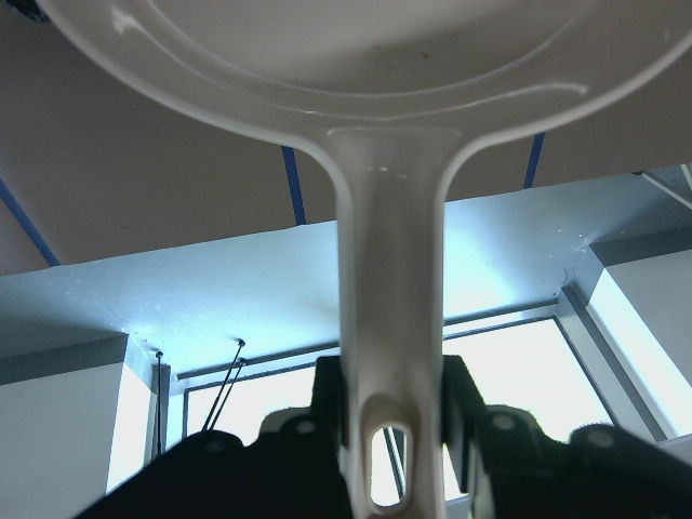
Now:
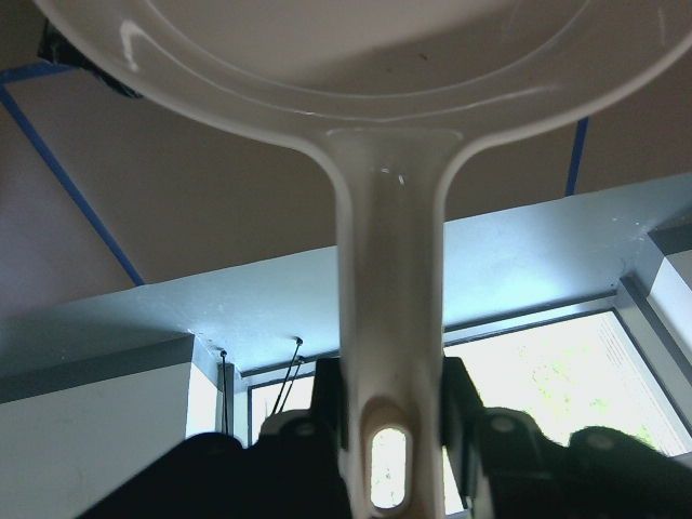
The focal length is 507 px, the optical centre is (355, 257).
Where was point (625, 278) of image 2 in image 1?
[566, 288]
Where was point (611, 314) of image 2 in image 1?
[552, 321]
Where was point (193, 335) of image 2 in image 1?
[126, 335]
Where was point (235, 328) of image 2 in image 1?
[173, 327]
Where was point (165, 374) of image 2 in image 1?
[95, 375]
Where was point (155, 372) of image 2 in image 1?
[83, 373]
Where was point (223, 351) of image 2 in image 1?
[159, 352]
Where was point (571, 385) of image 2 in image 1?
[512, 392]
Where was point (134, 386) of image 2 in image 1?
[59, 387]
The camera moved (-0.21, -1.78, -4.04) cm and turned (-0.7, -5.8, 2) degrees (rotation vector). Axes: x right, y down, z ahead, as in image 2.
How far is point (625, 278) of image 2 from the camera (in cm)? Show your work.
Same point in image 1: (566, 288)
Lens distortion: small
Without the rotation = (566, 288) rotated by (0.7, 5.8, -2) degrees = (630, 274)
Parallax in x = 630 - 625 = 5 px, too small to triangulate
Depth by eye: about 209.3 cm
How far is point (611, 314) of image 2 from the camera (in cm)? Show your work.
Same point in image 1: (552, 321)
Lens distortion: small
Without the rotation = (552, 321) rotated by (0.7, 5.8, -2) degrees = (616, 309)
Parallax in x = 616 - 611 = 5 px, too small to triangulate
Depth by eye: about 232.5 cm
